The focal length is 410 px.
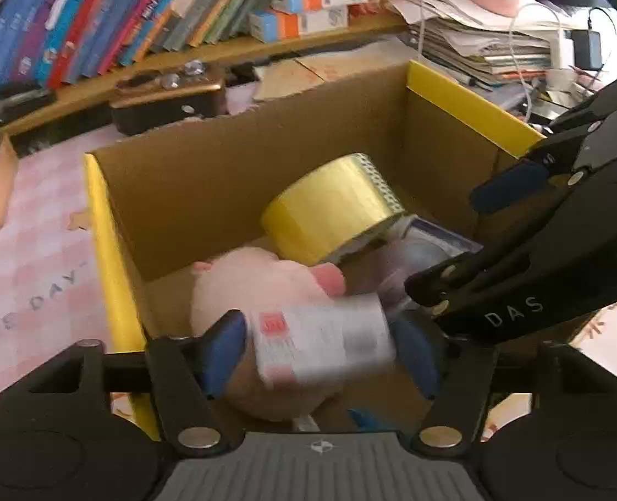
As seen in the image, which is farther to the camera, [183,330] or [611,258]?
[183,330]

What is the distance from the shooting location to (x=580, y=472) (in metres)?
0.046

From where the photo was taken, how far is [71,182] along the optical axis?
15.32 inches

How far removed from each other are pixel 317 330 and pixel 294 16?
525 mm

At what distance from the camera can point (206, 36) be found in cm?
53.7

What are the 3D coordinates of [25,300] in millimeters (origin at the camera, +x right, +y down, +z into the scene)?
(-233, 46, 280)

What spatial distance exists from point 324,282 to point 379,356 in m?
0.055

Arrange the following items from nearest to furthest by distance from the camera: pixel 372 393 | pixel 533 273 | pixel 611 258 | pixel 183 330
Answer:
1. pixel 611 258
2. pixel 533 273
3. pixel 372 393
4. pixel 183 330

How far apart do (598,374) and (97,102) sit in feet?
1.853

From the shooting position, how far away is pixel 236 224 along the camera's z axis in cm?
29.2

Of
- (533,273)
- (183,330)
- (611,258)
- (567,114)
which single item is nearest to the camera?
(611,258)

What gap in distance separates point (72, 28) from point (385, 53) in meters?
0.456

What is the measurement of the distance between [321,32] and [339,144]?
14.51 inches

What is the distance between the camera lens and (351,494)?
5.1cm

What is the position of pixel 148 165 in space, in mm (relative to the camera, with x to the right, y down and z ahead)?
(-96, -49, 229)

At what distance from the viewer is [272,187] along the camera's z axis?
0.286 meters

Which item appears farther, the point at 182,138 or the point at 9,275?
the point at 9,275

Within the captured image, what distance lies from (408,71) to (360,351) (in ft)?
0.734

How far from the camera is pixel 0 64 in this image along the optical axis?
1.334ft

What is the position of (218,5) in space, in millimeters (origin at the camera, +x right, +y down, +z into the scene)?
(-134, -352, 512)

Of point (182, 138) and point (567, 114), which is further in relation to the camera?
point (182, 138)

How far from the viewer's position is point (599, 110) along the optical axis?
143mm

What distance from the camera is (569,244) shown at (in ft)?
0.309
